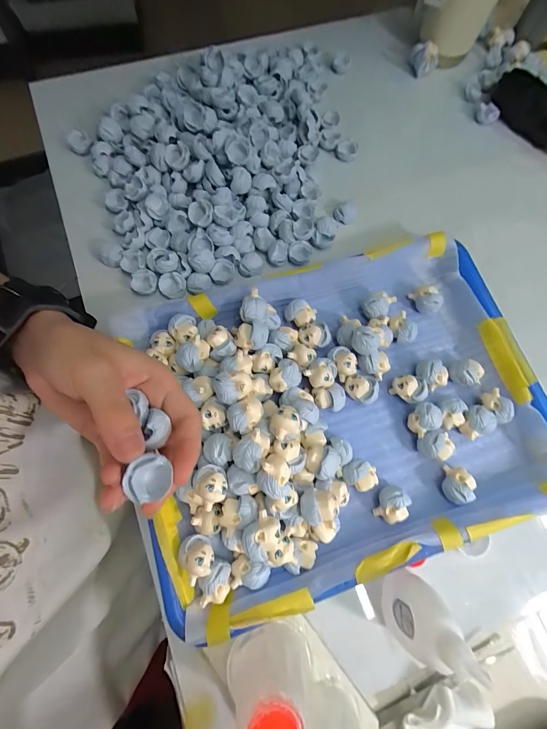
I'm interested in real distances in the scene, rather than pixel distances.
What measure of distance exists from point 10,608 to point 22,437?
9.7 cm

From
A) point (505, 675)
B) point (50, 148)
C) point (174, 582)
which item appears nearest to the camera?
point (174, 582)

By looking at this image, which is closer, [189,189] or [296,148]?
[189,189]

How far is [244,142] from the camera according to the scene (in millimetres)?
294

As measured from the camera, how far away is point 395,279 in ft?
1.065

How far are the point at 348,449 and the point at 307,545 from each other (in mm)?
77

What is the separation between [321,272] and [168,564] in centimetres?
26.1

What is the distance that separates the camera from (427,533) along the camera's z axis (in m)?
0.241

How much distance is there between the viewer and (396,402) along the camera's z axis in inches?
11.44

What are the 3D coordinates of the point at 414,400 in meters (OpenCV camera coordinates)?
(0.120, 0.031, 0.277)

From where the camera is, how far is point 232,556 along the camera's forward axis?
0.245 m

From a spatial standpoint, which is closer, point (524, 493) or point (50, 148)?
point (524, 493)

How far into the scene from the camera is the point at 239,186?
317 mm

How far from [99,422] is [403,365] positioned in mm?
251

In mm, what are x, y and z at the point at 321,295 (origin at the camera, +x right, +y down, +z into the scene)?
(46, -66, 310)

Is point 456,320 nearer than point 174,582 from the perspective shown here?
No

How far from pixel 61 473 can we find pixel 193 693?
186 mm

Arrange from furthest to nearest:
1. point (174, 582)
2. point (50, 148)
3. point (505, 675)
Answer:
1. point (50, 148)
2. point (505, 675)
3. point (174, 582)

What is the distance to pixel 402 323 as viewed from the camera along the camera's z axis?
0.295 meters

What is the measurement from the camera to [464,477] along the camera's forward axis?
25.9 centimetres

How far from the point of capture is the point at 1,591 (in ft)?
0.591

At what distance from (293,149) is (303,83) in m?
0.112

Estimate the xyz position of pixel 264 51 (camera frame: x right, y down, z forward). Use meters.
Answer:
(-0.010, -0.377, 0.387)
